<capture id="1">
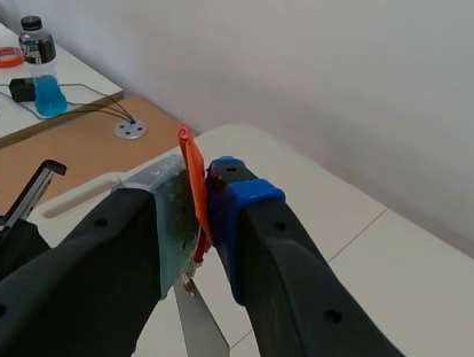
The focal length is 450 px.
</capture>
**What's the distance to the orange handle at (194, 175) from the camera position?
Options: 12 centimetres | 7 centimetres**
12 centimetres

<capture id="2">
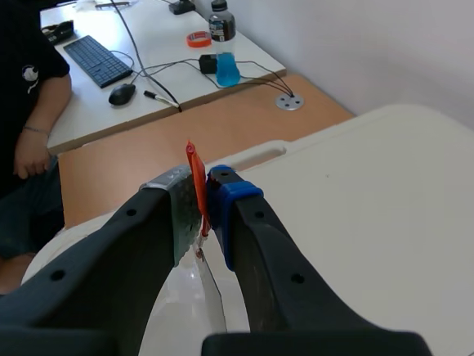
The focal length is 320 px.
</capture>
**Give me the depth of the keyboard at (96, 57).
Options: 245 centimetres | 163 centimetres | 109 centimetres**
109 centimetres

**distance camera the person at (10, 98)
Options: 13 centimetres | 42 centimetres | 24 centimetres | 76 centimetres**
76 centimetres

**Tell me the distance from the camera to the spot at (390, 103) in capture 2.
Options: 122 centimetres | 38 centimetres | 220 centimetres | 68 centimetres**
68 centimetres

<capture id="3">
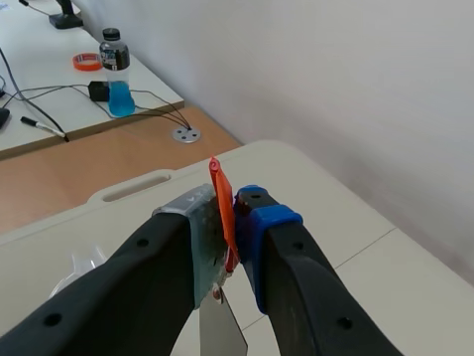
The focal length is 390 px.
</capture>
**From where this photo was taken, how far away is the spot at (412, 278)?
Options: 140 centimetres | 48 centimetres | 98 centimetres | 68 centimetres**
48 centimetres

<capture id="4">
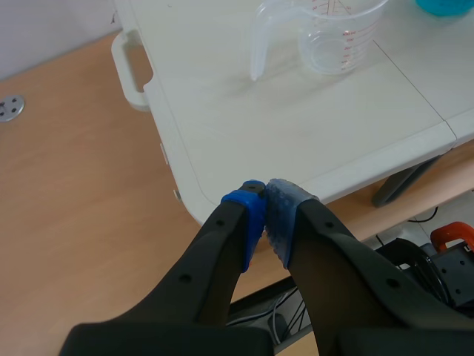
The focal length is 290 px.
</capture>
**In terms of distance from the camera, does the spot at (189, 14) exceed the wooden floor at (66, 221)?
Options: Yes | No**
No

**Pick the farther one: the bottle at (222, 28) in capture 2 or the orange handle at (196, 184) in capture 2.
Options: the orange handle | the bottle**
the bottle

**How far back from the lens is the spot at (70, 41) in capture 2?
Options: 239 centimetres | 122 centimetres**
122 centimetres

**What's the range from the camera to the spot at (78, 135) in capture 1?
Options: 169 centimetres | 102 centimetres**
102 centimetres

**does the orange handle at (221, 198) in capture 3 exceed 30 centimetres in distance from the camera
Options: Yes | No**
No

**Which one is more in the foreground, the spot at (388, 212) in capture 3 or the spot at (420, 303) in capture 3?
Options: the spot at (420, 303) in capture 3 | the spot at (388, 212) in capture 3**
the spot at (420, 303) in capture 3

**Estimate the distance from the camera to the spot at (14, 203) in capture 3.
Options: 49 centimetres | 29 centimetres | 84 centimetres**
84 centimetres

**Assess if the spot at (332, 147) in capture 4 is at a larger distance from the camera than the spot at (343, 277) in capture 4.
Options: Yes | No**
Yes

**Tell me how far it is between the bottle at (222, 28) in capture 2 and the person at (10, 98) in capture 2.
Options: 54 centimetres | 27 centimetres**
54 centimetres

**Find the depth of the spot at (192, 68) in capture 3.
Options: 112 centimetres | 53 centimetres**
112 centimetres

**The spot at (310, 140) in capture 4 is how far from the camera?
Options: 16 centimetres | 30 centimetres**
30 centimetres

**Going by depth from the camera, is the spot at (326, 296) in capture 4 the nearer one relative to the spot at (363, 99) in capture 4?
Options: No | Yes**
Yes

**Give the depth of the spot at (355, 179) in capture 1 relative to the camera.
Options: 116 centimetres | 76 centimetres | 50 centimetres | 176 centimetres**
76 centimetres

